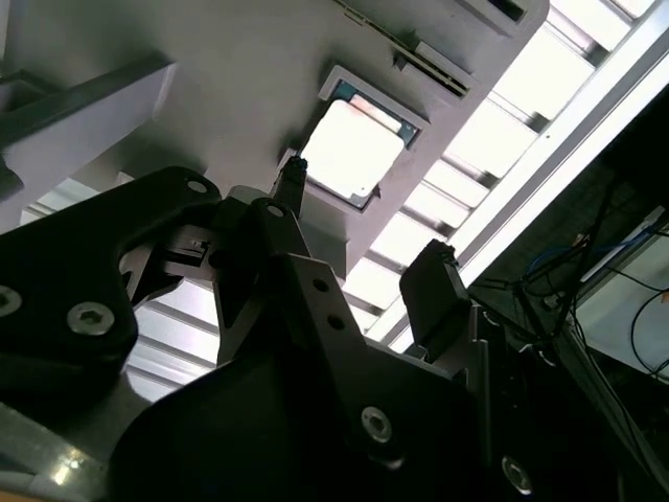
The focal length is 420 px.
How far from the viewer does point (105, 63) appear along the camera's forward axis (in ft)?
0.68

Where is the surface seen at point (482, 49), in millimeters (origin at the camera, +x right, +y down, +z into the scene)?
(72, -95, 197)

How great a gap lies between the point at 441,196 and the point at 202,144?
0.465ft

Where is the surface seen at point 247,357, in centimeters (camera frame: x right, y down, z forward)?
(-1.5, 2.0, 7.5)

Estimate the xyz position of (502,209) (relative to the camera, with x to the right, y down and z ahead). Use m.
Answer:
(0.104, -0.024, 0.254)

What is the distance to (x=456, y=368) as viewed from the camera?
0.363 feet

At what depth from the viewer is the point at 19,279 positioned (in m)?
0.06

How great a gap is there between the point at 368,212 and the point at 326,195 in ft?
0.11

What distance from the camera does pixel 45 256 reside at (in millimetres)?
68

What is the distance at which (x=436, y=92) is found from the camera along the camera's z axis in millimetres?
190

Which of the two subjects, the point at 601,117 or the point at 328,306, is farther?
the point at 601,117

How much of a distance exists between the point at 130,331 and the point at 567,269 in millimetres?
1370

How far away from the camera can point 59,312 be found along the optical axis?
61mm

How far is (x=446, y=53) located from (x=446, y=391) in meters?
0.17

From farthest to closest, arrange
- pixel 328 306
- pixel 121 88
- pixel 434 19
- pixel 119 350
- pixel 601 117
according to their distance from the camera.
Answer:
pixel 601 117
pixel 434 19
pixel 121 88
pixel 328 306
pixel 119 350

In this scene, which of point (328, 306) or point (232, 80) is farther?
point (232, 80)

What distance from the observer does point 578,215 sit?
1.20 meters

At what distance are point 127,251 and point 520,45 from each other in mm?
199

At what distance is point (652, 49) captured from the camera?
202 mm

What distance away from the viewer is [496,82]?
20.6cm

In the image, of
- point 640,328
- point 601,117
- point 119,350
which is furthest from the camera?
point 640,328

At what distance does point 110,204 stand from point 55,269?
0.075ft

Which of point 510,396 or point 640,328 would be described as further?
point 640,328
